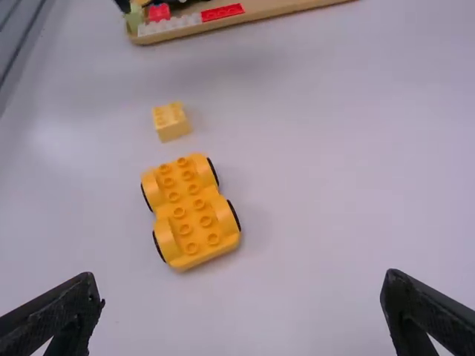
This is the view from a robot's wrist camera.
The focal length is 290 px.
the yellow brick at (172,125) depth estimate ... 28.8 cm.
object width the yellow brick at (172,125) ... 3.2 cm.
